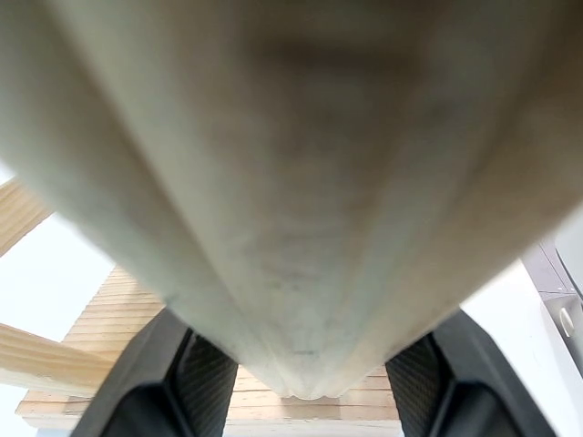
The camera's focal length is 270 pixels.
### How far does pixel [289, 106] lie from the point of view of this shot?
Approximately 3.9cm.

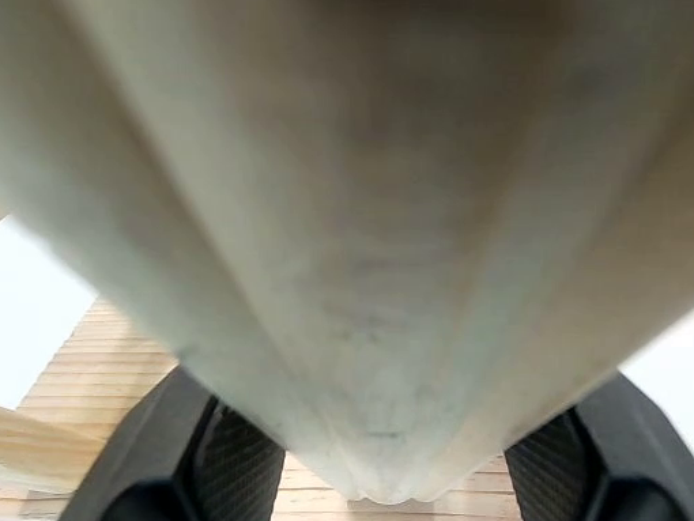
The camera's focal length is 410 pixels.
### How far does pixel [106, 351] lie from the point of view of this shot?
Approximately 21.7cm.

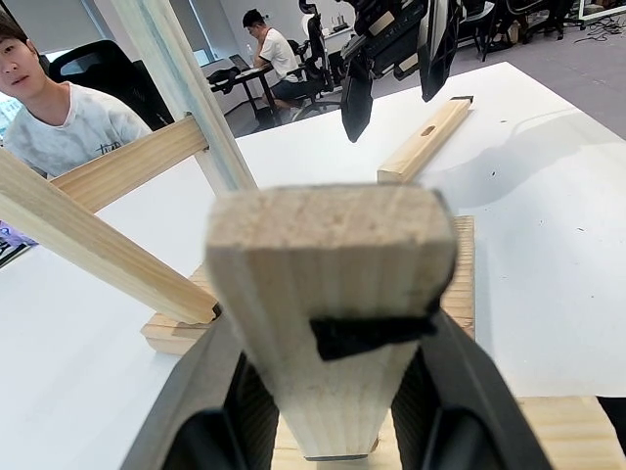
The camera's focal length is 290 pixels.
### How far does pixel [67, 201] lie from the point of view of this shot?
Approximately 15.4cm.

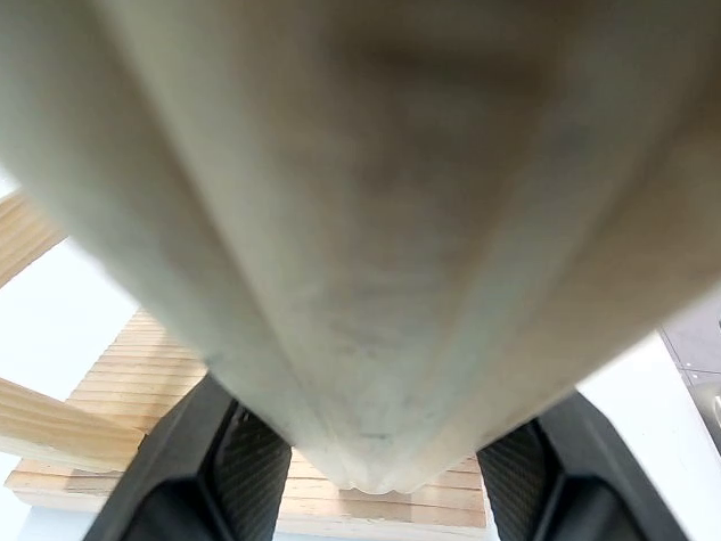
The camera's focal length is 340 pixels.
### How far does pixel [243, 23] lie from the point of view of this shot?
Approximately 4.5cm.

